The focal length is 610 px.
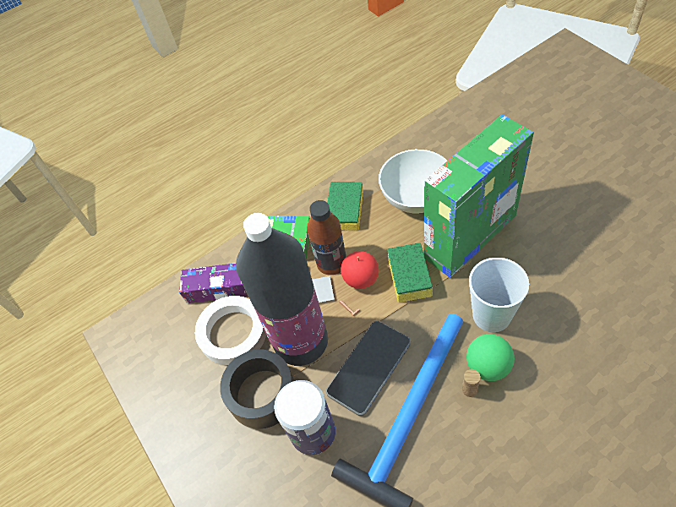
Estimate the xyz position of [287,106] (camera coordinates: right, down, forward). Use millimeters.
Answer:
(-207, -603, 2494)

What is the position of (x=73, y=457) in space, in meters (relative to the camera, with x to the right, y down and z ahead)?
(-0.776, 0.597, 1.776)

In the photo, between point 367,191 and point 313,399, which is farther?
point 367,191

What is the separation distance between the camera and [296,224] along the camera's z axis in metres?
1.05

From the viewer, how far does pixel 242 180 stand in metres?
2.30

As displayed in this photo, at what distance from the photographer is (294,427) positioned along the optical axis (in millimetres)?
759

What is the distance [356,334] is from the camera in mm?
951

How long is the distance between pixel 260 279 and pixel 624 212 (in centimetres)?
65.2

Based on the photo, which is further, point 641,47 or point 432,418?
point 641,47

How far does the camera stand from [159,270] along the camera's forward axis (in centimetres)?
211.1

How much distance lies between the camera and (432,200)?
0.87 m

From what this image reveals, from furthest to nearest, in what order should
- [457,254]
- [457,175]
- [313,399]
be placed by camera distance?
[457,254] > [457,175] > [313,399]

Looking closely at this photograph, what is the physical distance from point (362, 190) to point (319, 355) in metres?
0.33

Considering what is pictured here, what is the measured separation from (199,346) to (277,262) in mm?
293

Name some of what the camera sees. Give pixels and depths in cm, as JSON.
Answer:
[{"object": "bowl", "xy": [408, 178], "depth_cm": 110.1}, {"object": "ball", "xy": [490, 357], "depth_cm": 84.0}, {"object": "hammer", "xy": [400, 428], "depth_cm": 83.8}, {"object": "bottle", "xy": [281, 291], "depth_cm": 74.8}]

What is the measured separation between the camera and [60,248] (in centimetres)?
221.8

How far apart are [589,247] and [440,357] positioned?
1.062 feet

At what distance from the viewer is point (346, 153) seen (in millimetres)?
2315
